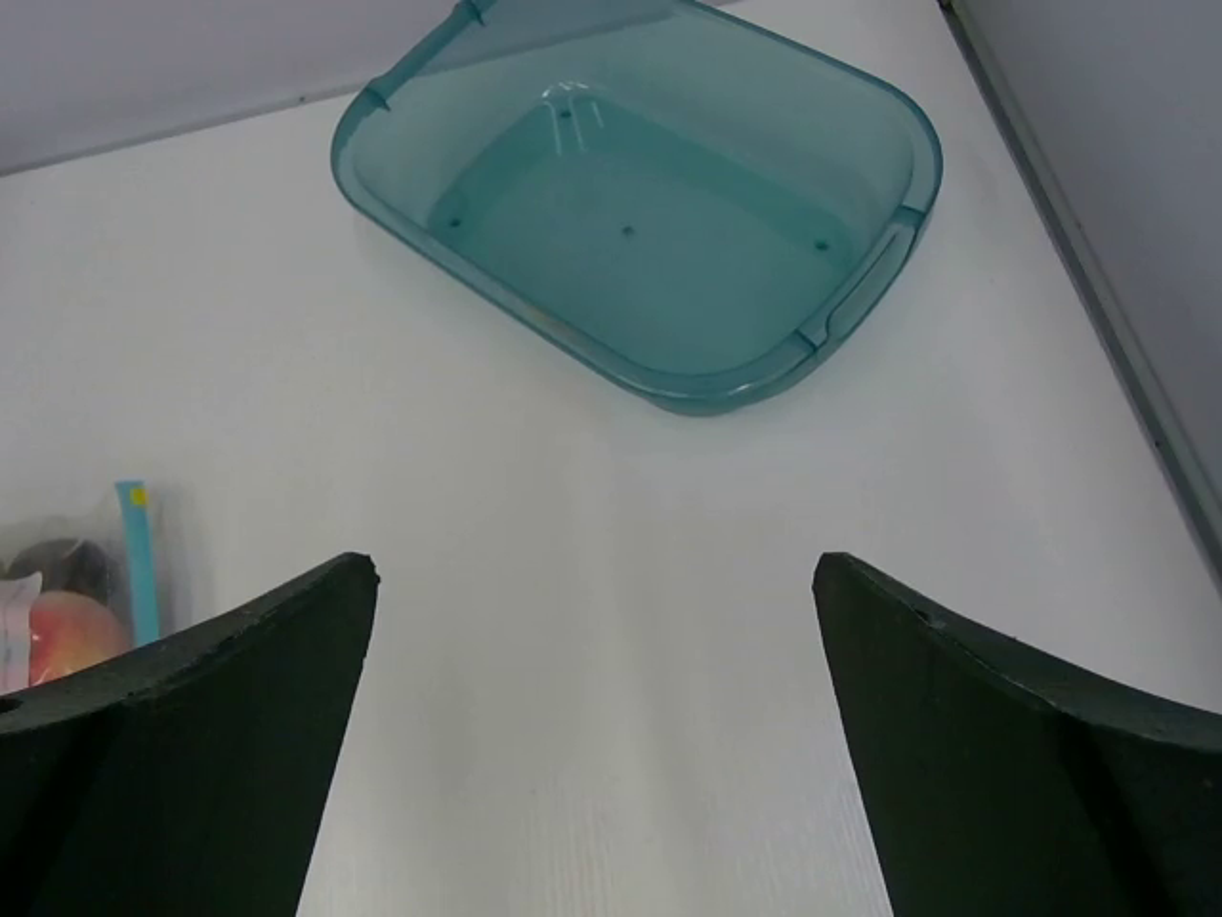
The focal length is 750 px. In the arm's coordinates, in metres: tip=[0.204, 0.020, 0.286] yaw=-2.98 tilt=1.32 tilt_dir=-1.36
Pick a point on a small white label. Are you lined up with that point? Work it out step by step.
Small white label: pixel (20, 593)
Where the gripper would land if lowered vertically: (684, 726)
Offset right in the image: about -0.360 m
Offset up in the image: about 0.066 m
Image right, in the arm's axes = (cos(yaw), sin(yaw)) = (cos(-2.98), sin(-2.98)) = (-0.987, -0.161)
Image up, in the arm's axes = (-sin(yaw), cos(yaw)) = (0.161, -0.987)
Move = offset right * image right + offset up * image up = -0.360 * (-0.987, -0.161) + 0.066 * (0.161, -0.987) = (0.366, -0.007) m
New position = tip + move = (0.204, 0.020) + (0.366, -0.007) = (0.570, 0.013) m
Distance to move = sqrt(0.366^2 + (-0.007)^2) = 0.366 m
Lined up (within 0.02 m)? 0.366 >= 0.02, so no
